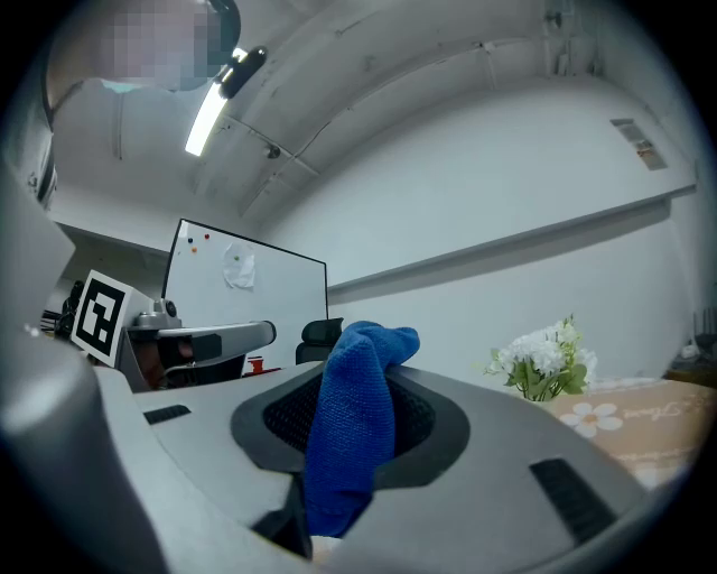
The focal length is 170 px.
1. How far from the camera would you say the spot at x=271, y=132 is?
4.9 feet
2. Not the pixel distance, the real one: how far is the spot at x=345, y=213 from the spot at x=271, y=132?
4.7 feet
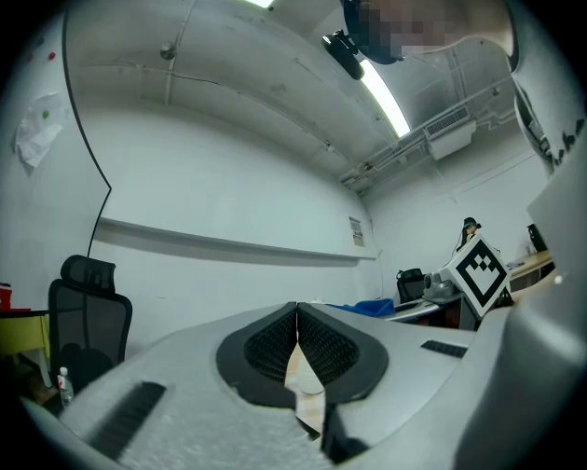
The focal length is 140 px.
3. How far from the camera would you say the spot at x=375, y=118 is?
5.2 feet
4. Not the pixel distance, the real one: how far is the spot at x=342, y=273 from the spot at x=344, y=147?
7.3 feet
